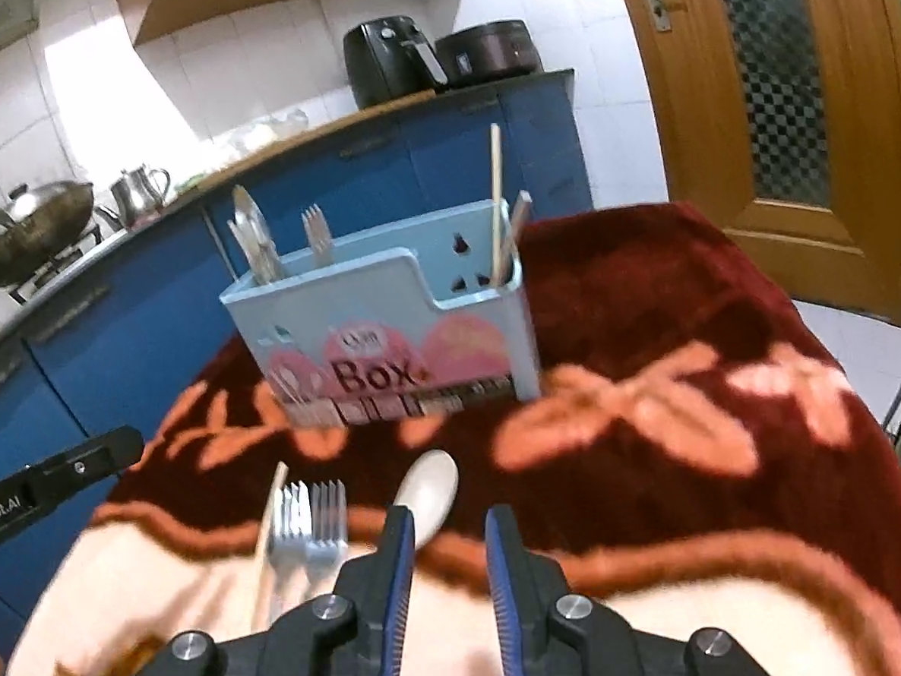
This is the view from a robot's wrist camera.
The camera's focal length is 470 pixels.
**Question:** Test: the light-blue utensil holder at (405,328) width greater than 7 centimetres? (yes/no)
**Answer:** Yes.

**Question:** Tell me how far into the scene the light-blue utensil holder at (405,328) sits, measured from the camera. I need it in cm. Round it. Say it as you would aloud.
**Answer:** Twenty-six centimetres.

